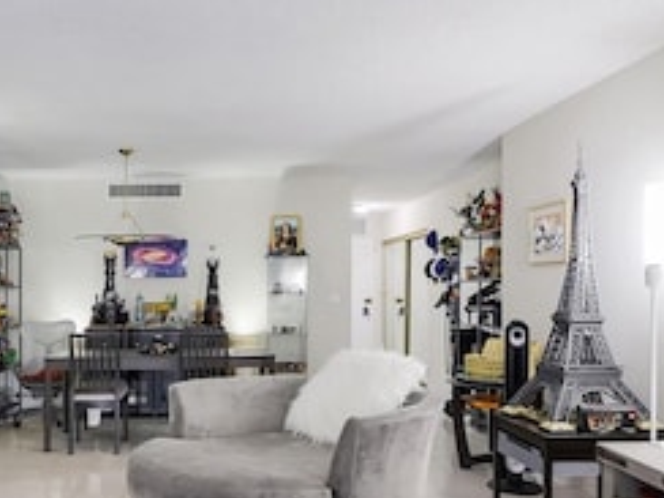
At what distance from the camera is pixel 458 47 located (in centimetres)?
360

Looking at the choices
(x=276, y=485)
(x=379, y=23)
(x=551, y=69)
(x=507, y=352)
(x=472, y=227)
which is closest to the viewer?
(x=276, y=485)

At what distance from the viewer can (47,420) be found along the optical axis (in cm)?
508

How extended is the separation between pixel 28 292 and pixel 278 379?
4.39 metres

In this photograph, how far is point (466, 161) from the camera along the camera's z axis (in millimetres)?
6882

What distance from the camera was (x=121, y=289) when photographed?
7.10 metres

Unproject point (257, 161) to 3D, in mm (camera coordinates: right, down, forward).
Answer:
(-757, -806, 6538)

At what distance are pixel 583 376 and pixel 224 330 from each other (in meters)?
3.56

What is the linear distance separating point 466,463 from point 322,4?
340cm

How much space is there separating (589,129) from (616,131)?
288 mm

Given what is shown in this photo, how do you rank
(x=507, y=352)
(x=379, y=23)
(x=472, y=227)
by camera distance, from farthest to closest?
(x=472, y=227)
(x=507, y=352)
(x=379, y=23)

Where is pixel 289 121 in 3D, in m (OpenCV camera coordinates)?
(-0.34, -0.89, 4.95)

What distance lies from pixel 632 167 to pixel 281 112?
2072mm

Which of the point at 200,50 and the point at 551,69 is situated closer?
the point at 200,50

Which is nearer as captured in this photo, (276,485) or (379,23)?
(276,485)

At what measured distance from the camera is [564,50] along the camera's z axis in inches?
148

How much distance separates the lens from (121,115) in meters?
4.55

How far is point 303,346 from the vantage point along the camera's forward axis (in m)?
7.22

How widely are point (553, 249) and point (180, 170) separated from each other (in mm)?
3552

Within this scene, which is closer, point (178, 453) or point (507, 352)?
point (178, 453)

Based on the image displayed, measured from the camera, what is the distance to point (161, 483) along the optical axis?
2.74 metres

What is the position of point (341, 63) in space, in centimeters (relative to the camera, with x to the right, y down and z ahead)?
(1, -96, 374)

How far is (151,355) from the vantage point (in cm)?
565
